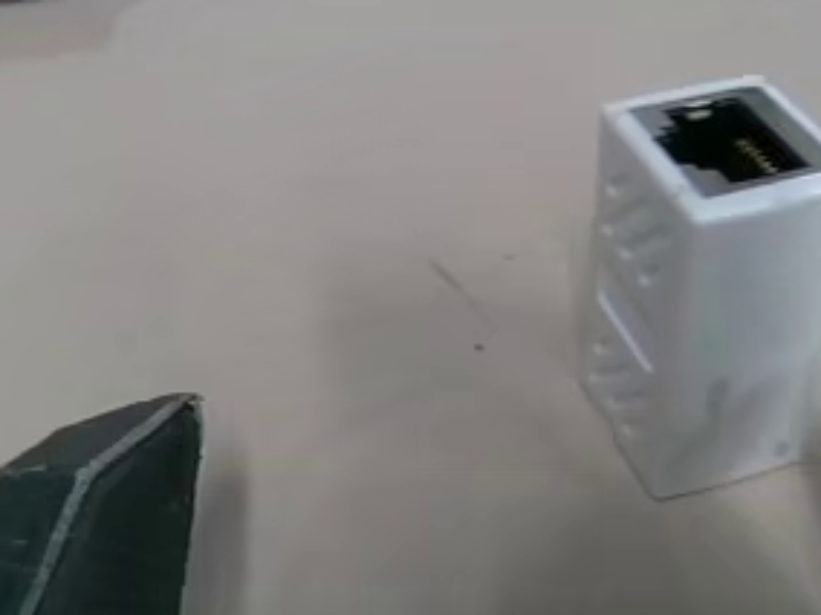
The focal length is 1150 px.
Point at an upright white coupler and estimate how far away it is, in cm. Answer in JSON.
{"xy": [721, 278], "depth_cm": 9.6}
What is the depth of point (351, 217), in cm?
14.1
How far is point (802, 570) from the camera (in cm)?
10.7
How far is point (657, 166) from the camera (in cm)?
9.6
